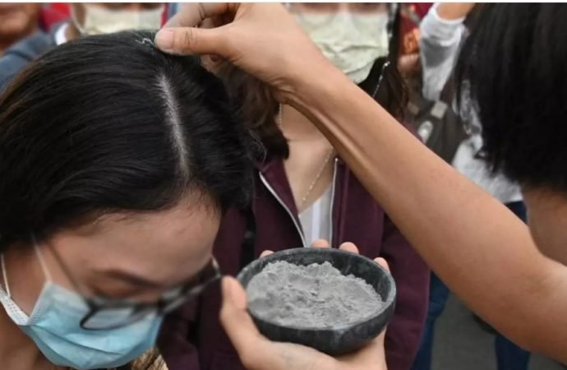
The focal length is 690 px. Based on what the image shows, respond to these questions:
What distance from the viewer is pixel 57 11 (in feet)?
5.38

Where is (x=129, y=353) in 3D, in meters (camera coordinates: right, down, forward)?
(-0.15, 0.17, 0.68)

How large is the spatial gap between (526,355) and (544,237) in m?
0.80

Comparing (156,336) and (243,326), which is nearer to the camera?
(243,326)

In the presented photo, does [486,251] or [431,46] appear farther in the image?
[431,46]

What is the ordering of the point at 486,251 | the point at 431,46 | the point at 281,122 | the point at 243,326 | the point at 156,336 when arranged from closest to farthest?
the point at 243,326 < the point at 156,336 < the point at 486,251 < the point at 281,122 < the point at 431,46

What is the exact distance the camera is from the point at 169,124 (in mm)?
626

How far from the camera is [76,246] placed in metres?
0.63

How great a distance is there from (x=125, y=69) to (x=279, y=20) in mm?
178

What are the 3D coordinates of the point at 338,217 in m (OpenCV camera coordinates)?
(0.07, 0.04, 0.89)

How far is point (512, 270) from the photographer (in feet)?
2.53

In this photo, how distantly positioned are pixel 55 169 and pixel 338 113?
0.98 feet

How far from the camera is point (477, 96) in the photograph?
59 cm

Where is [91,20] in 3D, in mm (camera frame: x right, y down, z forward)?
(-364, -313, 1312)

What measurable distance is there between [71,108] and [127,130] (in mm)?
52

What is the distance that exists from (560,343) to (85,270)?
1.67 ft

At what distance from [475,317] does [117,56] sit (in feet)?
3.24

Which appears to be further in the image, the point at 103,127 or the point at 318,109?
the point at 318,109

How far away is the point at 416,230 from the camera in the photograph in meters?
0.76

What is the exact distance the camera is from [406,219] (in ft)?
2.47

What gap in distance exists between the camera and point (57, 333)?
69cm

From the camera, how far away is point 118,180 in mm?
609

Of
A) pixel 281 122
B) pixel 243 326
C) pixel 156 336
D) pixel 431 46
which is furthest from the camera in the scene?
pixel 431 46
